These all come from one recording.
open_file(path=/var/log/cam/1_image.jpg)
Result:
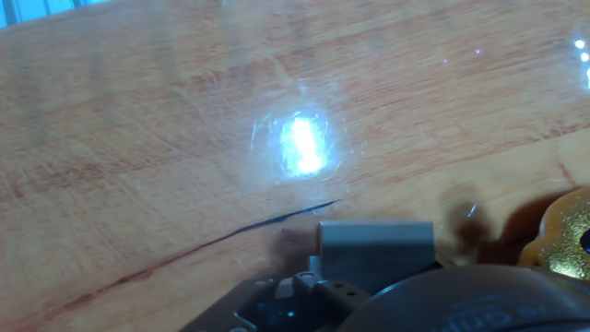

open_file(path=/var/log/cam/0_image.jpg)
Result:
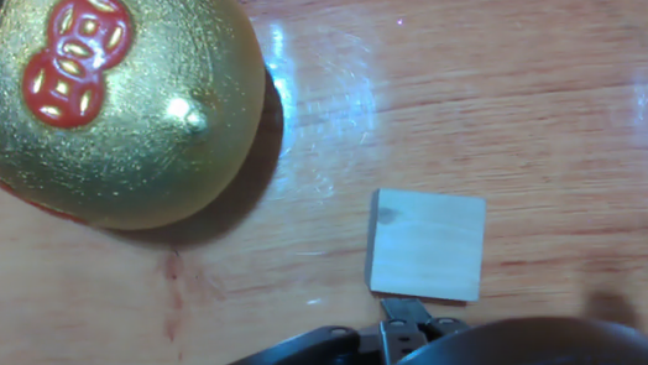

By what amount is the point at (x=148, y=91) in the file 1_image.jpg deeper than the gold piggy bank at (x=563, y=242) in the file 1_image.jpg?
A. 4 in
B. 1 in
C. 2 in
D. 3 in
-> D
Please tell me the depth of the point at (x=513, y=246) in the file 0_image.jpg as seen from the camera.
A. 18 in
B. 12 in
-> B
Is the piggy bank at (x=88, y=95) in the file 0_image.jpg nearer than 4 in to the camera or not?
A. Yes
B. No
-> B
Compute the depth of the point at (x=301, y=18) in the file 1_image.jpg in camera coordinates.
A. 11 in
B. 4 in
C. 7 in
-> A
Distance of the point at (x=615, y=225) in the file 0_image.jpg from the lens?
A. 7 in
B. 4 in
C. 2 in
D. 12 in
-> D
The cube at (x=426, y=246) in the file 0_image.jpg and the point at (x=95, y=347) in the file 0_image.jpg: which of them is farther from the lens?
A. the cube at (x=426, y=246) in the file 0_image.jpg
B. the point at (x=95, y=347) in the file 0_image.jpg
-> B
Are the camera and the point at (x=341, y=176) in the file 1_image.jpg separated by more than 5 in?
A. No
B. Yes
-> B
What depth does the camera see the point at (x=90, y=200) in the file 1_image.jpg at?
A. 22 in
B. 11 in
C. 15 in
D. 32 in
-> B
